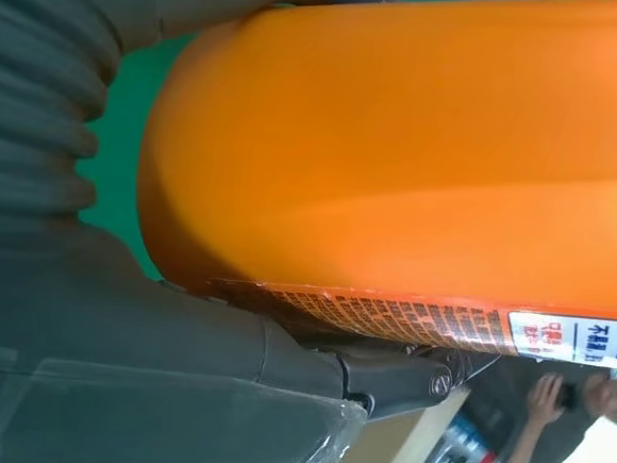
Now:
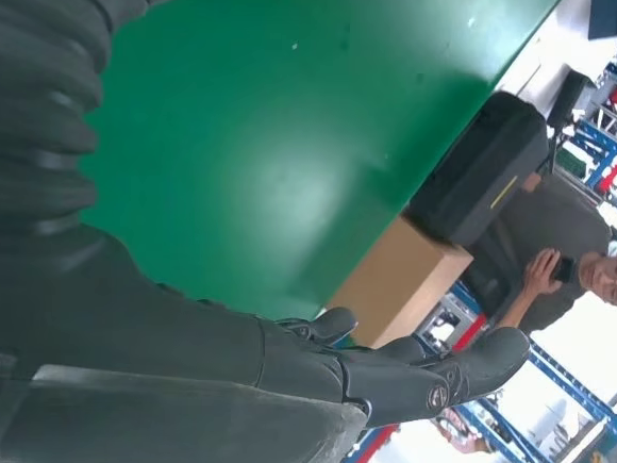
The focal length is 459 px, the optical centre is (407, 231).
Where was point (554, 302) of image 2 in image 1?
[564, 434]
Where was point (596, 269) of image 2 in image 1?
[602, 393]
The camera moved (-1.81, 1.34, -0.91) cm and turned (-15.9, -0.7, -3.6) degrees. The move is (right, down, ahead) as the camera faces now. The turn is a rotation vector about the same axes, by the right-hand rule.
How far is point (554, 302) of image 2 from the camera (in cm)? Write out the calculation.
In image 1: (564, 434)
Lens distortion: small
Without the rotation = (564, 434) rotated by (15.9, 0.7, 3.6) degrees = (549, 304)
Parallax in x = 549 - 554 = -5 px, too small to triangulate
Estimated depth ≈ 146.9 cm
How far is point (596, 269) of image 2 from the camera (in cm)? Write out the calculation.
In image 1: (602, 393)
Lens distortion: small
Without the rotation = (602, 393) rotated by (15.9, 0.7, 3.6) degrees = (591, 271)
Parallax in x = 591 - 596 = -5 px, too small to triangulate
Estimated depth ≈ 142.6 cm
